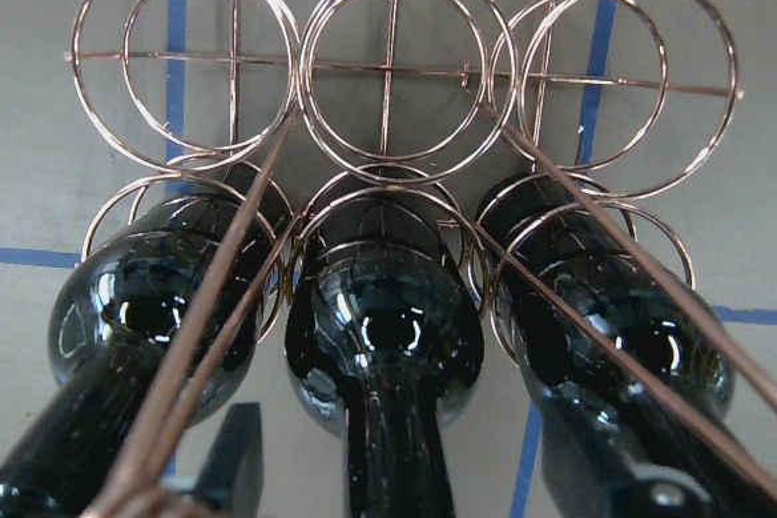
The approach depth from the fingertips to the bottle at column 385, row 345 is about 0.029 metres.
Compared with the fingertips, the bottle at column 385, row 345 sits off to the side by 0.003 metres left.
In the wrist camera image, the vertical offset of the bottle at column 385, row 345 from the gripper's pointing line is 0.011 metres up.
